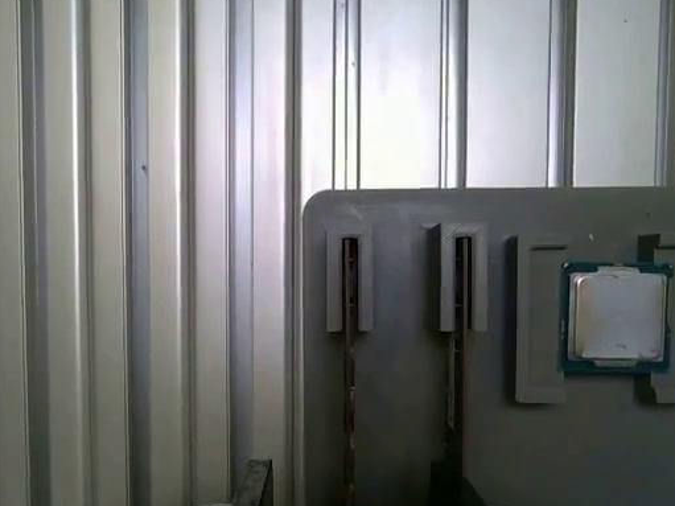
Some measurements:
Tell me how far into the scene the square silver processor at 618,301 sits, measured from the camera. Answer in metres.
0.173
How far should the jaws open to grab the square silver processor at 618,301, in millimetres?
32
